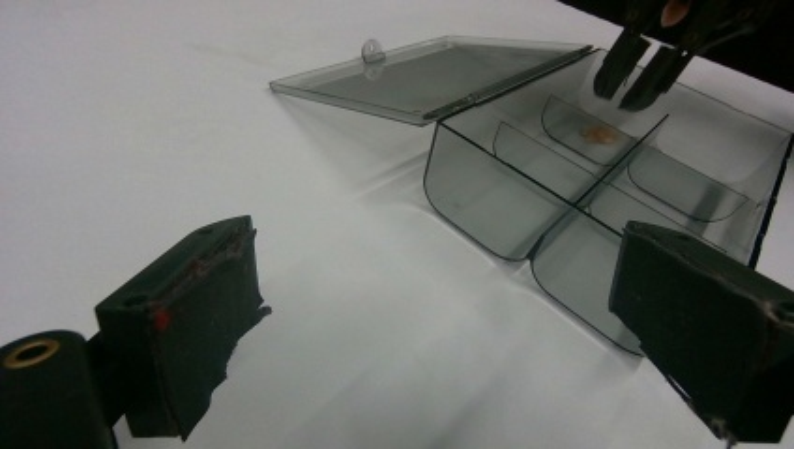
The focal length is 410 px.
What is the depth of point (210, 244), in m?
0.079
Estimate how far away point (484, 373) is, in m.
0.143
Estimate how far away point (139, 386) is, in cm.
6.2
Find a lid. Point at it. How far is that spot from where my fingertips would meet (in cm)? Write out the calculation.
Where the fingertips would meet: pixel (431, 251), depth: about 11.4 cm
Lid: pixel (409, 85), depth: about 28.1 cm
Forward = object depth - fingertip depth = 28.1 - 11.4 = 16.7 cm
Right of the fingertips: about -0.1 cm
Down from the fingertips: about -10.4 cm
Distance = sqrt(forward^2 + right^2 + down^2) = sqrt(16.7^2 + (-0.1)^2 + (-10.4)^2) = 19.7 cm
